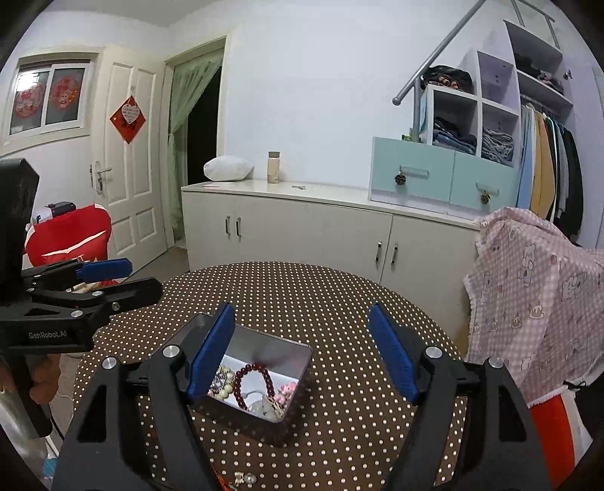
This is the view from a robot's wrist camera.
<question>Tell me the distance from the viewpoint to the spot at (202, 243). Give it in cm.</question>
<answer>The camera is separated from the spot at (202, 243) by 127.8 centimetres.</answer>
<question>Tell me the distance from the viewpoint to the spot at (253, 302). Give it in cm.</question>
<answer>The camera is separated from the spot at (253, 302) by 38.5 centimetres.</answer>
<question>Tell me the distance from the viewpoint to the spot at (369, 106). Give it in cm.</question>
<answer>The camera is separated from the spot at (369, 106) by 113.7 centimetres.</answer>
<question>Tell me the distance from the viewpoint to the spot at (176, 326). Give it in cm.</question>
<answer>The camera is separated from the spot at (176, 326) by 30.7 centimetres.</answer>
